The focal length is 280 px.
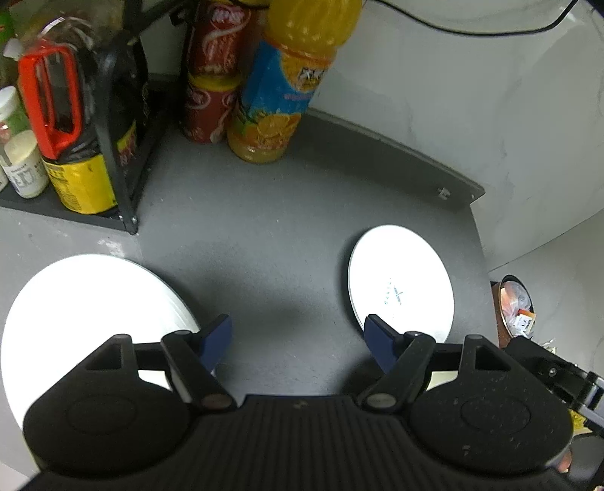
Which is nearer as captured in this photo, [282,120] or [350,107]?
[282,120]

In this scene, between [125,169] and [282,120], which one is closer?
[125,169]

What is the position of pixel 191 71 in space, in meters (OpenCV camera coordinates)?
(-0.117, -0.197, 0.247)

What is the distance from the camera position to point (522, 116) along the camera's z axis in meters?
0.317

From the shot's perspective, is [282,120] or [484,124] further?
[484,124]

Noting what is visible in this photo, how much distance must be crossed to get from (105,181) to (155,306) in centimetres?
12.0

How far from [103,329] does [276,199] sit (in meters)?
0.245

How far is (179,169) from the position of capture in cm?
30.9

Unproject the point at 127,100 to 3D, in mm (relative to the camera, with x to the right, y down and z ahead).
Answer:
(-147, -130, 184)

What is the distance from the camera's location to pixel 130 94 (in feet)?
0.629

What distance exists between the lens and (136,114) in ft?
0.731

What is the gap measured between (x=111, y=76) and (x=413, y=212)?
44.2 cm

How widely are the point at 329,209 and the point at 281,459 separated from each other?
1.121 ft

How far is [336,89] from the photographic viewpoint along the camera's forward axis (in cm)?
33.7

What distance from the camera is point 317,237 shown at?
1.128 ft

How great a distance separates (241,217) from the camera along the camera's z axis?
31.6cm

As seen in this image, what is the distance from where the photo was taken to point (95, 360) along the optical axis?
7.0 centimetres
